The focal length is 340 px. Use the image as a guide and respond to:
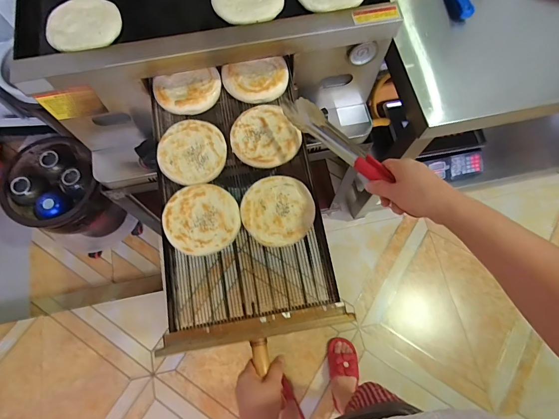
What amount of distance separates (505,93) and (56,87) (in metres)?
1.580

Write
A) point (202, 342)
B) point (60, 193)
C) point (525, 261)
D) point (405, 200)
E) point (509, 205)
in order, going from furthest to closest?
point (509, 205) → point (60, 193) → point (202, 342) → point (405, 200) → point (525, 261)

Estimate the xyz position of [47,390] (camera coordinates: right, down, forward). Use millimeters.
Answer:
(-829, 648, 1208)

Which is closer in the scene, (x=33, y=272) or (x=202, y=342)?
(x=202, y=342)

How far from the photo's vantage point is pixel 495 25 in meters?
1.246

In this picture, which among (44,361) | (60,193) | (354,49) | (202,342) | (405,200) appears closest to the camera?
(405,200)

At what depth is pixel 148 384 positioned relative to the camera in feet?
4.008

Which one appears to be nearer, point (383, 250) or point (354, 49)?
point (354, 49)

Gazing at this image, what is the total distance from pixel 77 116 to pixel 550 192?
1.673 meters

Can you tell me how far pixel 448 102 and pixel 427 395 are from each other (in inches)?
52.68

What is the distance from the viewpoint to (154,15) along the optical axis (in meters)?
0.642

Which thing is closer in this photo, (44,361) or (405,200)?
(405,200)

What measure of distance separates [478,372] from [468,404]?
0.392 ft

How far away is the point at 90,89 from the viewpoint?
1.984 feet

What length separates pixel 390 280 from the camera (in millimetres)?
1353

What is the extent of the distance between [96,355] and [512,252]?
1.373m

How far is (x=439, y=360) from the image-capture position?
1.260 m

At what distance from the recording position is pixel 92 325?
1265mm

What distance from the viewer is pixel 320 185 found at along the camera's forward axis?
1330 millimetres

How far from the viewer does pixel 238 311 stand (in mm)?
566

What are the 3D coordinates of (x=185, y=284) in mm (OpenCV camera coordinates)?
(-159, 127, 575)

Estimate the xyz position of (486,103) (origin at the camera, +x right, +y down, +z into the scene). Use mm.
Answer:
(926, -475, 1514)

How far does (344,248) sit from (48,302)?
3.981 feet
